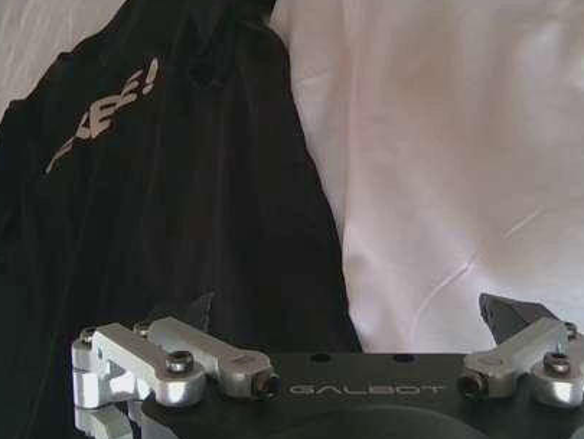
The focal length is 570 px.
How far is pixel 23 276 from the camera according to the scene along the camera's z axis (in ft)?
1.727

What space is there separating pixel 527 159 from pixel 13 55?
1.056 meters

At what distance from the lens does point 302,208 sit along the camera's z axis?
32.6 cm

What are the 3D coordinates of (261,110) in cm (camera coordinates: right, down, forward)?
(-2.1, -7.6, 38.9)

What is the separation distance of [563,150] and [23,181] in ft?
1.901

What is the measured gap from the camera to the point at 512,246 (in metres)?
0.230

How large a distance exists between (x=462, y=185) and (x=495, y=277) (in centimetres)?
4.7

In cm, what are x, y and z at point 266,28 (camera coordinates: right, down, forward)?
(-2.0, -15.0, 43.5)

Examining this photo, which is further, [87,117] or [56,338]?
[87,117]

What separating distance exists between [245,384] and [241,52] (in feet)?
1.199

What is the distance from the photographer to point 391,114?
299 mm

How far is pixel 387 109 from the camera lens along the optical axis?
0.302 m

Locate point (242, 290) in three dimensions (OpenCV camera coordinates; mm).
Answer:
(-27, 40, 325)

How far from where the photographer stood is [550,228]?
22.3 cm

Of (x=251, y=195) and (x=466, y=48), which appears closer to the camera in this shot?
(x=466, y=48)

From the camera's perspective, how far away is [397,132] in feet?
0.957

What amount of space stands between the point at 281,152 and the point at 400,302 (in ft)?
0.453

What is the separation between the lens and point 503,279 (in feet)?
0.747

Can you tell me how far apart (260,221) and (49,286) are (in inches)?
9.75

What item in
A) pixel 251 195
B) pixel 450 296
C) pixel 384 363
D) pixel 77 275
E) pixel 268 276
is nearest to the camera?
pixel 384 363

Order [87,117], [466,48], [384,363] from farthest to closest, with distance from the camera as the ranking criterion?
[87,117], [466,48], [384,363]

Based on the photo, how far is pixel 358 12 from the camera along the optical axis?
1.163 ft

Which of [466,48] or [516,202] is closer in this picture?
[516,202]
